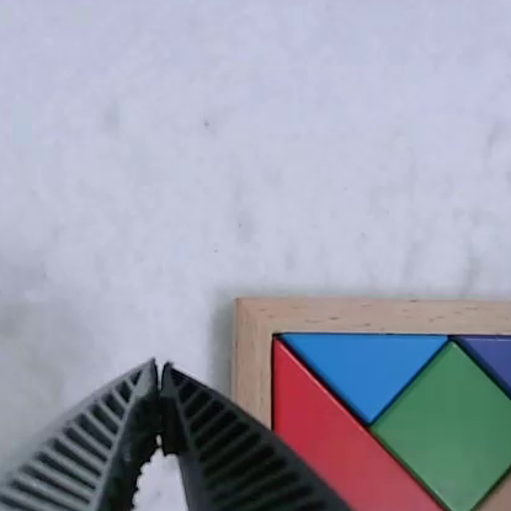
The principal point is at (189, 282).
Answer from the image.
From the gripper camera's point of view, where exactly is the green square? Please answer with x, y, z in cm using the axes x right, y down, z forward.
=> (7.0, 3.9, 14.9)
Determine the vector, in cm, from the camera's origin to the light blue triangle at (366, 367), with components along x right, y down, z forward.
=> (4.8, 2.3, 15.0)
